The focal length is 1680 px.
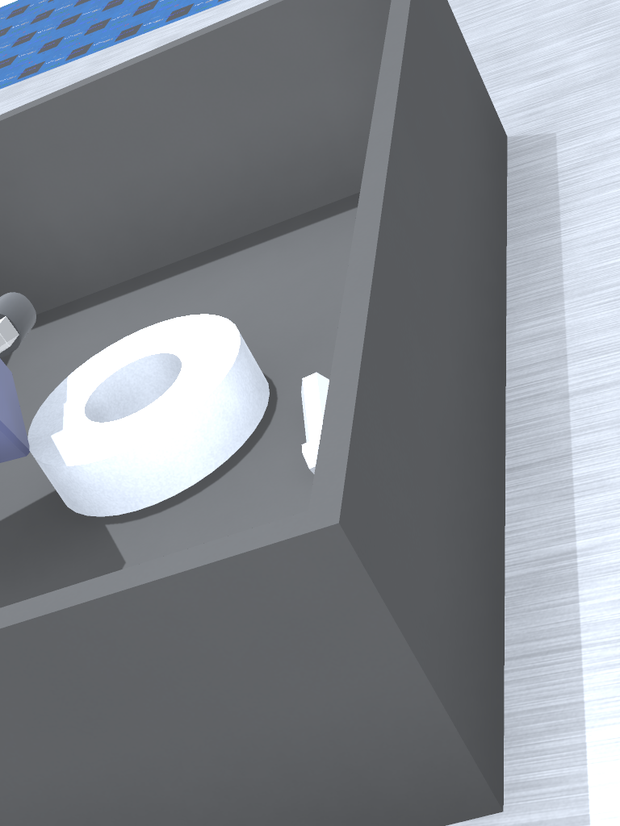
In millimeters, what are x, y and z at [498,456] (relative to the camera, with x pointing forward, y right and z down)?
(409, 46, 11)

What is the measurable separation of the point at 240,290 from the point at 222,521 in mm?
131

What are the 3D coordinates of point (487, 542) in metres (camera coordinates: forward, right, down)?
(0.373, 0.039, 0.029)

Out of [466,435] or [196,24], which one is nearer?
[466,435]

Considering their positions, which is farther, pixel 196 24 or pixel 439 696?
pixel 196 24

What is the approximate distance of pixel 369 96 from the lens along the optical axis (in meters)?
0.557

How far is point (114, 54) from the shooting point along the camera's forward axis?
86.2 cm

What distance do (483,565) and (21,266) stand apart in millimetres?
294

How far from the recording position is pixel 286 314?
52.6 cm

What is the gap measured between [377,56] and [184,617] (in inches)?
11.59

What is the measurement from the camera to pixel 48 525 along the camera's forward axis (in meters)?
0.486

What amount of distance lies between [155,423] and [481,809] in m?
0.177

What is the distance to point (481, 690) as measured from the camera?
0.333m

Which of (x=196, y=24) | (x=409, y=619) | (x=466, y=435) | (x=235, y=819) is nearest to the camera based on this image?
(x=409, y=619)

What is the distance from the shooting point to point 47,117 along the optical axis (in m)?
0.573

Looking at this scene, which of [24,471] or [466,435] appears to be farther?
[24,471]

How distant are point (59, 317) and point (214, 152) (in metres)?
0.086

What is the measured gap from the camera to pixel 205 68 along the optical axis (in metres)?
0.557

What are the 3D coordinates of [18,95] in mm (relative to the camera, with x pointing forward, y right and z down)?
(880, -152, -166)

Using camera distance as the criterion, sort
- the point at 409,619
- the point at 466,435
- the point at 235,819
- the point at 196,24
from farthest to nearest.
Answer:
the point at 196,24
the point at 466,435
the point at 235,819
the point at 409,619

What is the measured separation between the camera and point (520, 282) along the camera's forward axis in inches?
19.01

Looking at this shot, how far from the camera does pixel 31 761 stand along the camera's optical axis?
326mm

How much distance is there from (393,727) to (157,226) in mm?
315
